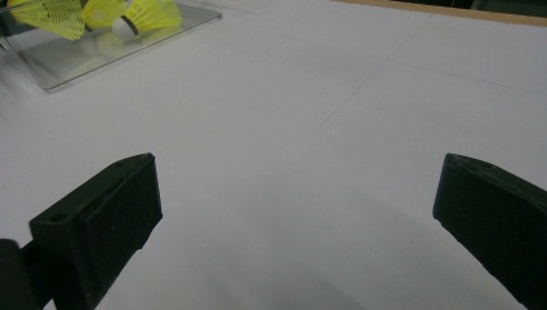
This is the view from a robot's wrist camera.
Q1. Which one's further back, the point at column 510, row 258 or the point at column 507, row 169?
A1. point at column 507, row 169

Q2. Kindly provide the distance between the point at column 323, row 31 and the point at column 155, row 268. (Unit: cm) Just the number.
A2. 31.3

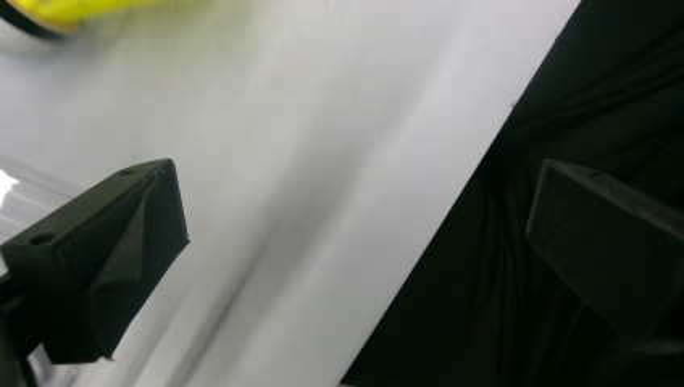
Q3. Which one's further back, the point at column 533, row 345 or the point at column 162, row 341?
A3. point at column 533, row 345

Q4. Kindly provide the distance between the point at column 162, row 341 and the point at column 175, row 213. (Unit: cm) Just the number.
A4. 11.0

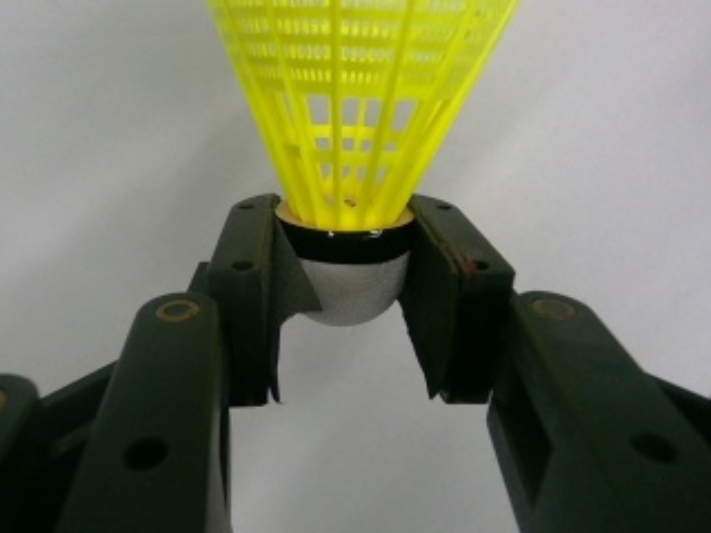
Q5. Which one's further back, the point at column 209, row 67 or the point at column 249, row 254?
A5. point at column 209, row 67

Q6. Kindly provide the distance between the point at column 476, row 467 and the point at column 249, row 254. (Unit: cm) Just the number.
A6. 14.0

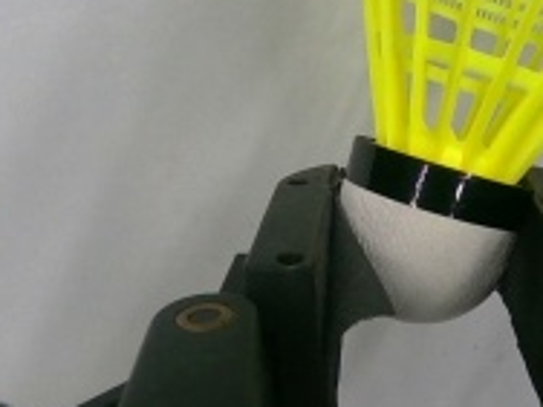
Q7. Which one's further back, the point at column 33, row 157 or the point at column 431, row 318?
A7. point at column 33, row 157

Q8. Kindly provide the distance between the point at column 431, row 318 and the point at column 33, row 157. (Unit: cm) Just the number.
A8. 9.2

